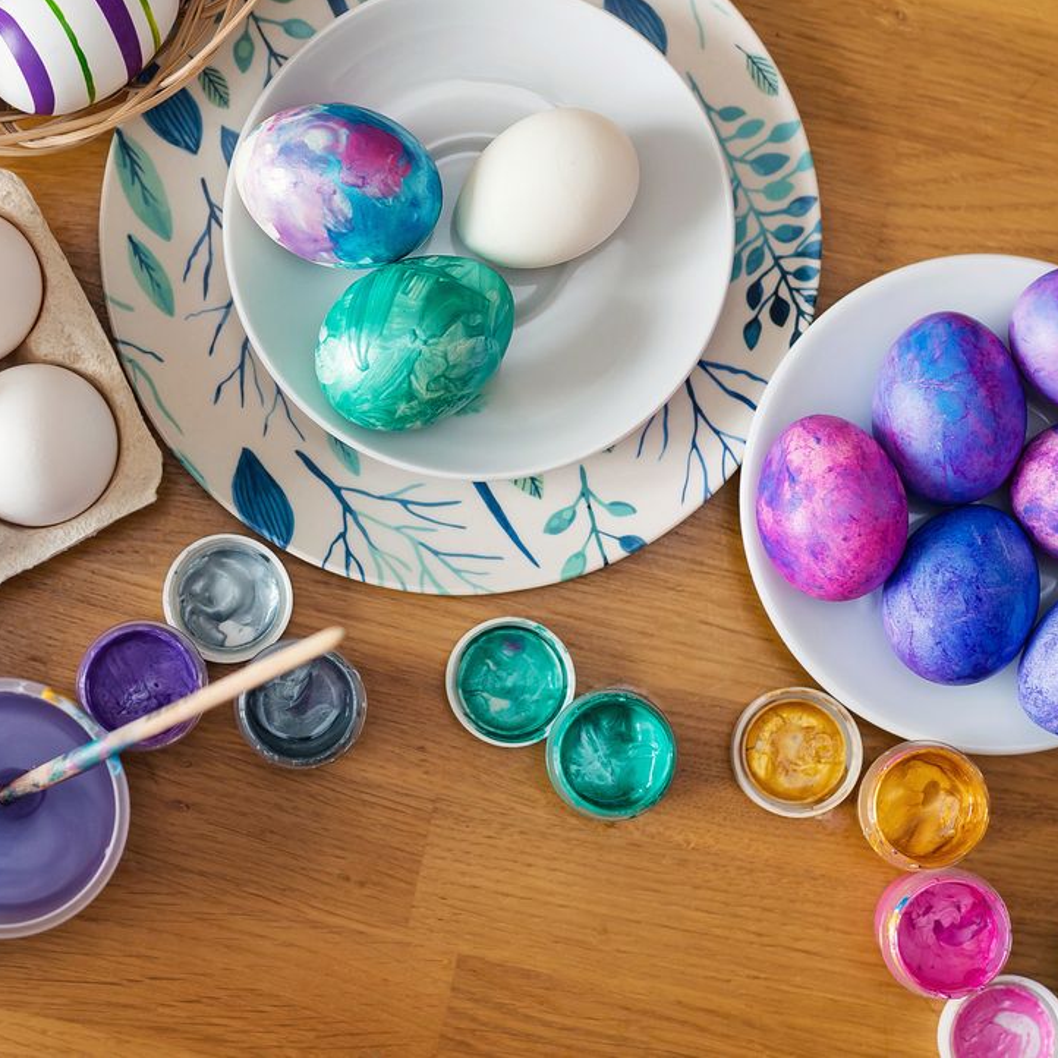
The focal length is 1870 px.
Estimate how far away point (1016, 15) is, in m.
0.569
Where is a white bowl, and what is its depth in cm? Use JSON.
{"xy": [559, 311], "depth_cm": 54.4}
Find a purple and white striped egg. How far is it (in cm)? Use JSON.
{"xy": [76, 28], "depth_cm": 49.6}
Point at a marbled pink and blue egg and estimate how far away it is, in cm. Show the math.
Pixel: (339, 183)
Edge pixels: (235, 154), (440, 214)
Span in the image = √((440 - 235)² + (214 - 154)²) = 214 px
Physical span ≈ 5.8 cm
Distance = focal length · physical span / span in the image = 1870 · 5.8 / 214 = 50.7 cm
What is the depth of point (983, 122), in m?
0.565
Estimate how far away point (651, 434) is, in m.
0.545
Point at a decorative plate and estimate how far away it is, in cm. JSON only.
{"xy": [285, 438], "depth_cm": 54.0}
